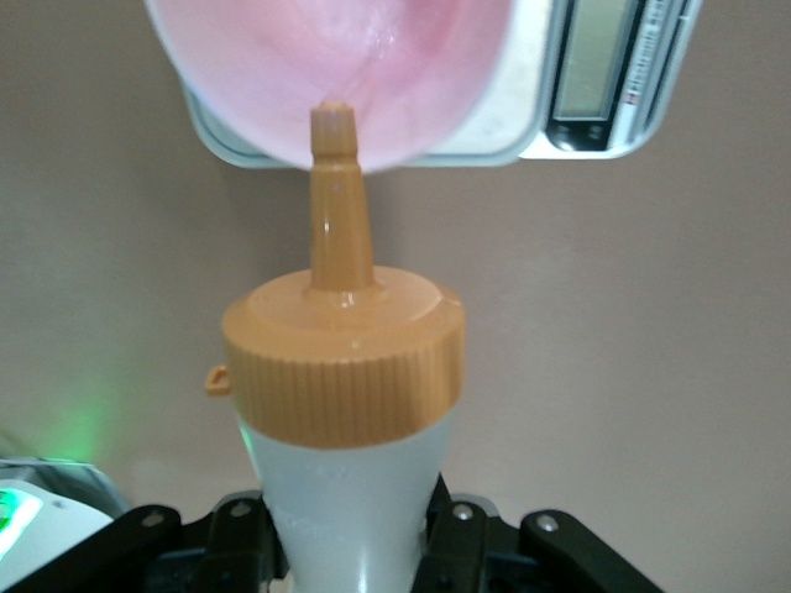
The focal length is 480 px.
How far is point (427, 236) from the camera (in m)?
0.273
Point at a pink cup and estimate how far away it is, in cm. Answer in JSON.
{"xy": [410, 62], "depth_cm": 15.5}
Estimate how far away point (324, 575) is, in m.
0.111
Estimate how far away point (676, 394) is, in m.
0.346
